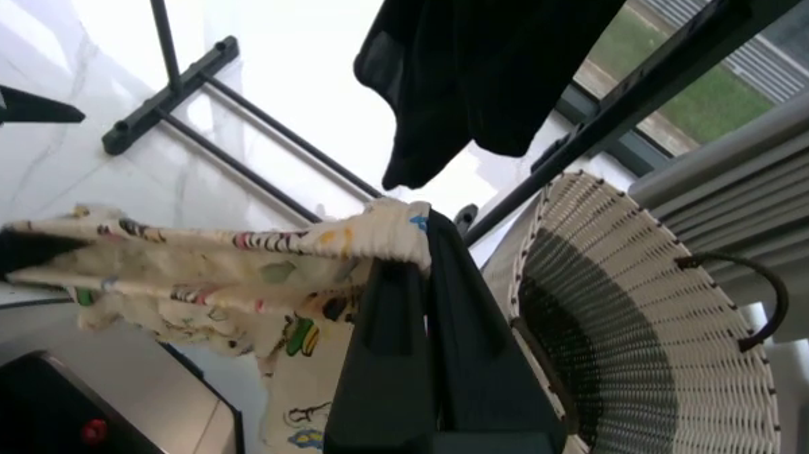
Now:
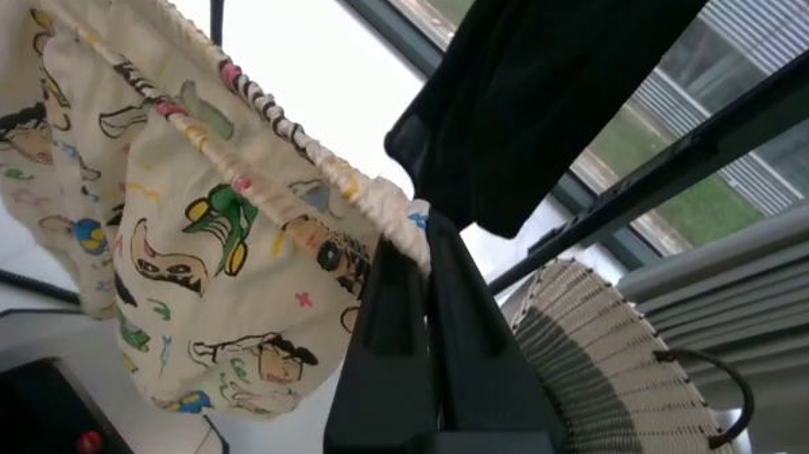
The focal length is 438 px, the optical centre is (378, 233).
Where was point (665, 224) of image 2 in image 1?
[668, 124]
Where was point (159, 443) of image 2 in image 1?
[168, 421]
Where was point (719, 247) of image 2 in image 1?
[736, 138]
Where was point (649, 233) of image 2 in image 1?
[654, 135]
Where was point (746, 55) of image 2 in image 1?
out of view
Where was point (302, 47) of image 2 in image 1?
out of view
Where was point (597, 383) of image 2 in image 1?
[616, 298]
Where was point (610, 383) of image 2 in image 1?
[629, 296]
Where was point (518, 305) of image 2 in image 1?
[525, 229]
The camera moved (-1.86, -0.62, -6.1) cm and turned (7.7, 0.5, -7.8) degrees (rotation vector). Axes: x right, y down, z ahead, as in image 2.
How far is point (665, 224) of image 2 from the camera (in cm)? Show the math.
In image 1: (668, 124)
Lens distortion: small
Corrected for the turn = (668, 124) rotated by (-7.7, -0.5, 7.8) degrees = (665, 224)
Disparity in x = 665 - 665 = 0 px, too small to triangulate
Estimated depth ≈ 135.6 cm
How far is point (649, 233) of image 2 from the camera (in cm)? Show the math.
In image 1: (654, 135)
Lens distortion: small
Corrected for the turn = (654, 135) rotated by (-7.7, -0.5, 7.8) degrees = (651, 233)
Disparity in x = 651 - 649 = 2 px, too small to triangulate
Estimated depth ≈ 138.5 cm
